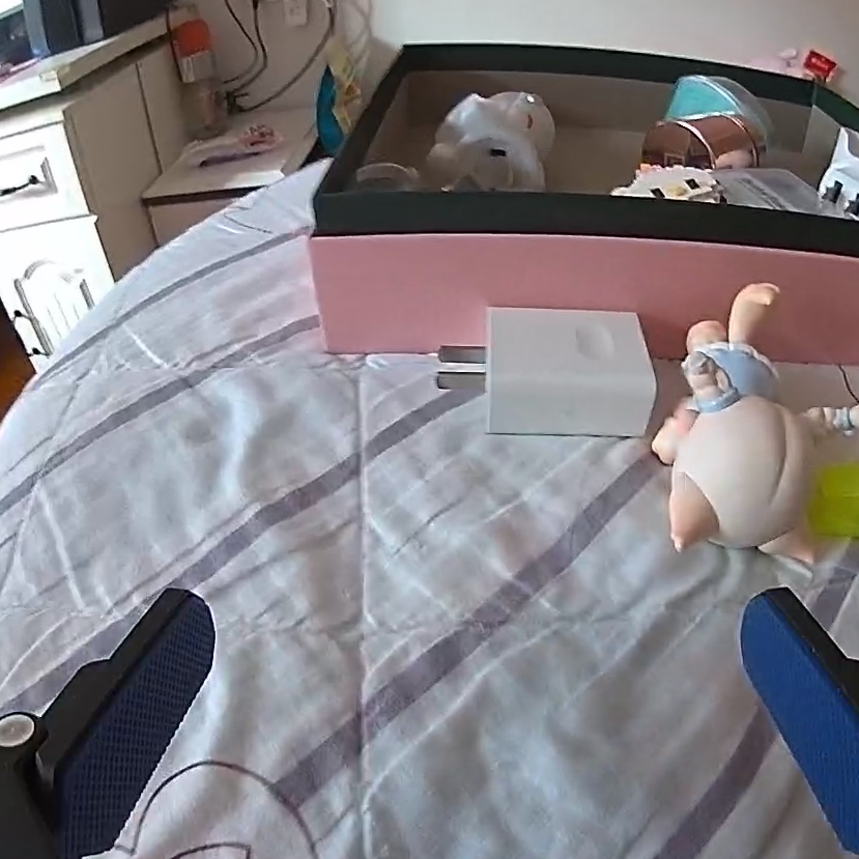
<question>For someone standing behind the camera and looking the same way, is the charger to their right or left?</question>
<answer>Right</answer>
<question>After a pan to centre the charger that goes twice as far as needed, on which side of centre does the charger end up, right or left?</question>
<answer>Left</answer>
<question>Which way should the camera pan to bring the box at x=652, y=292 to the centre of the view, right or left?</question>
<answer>Right</answer>
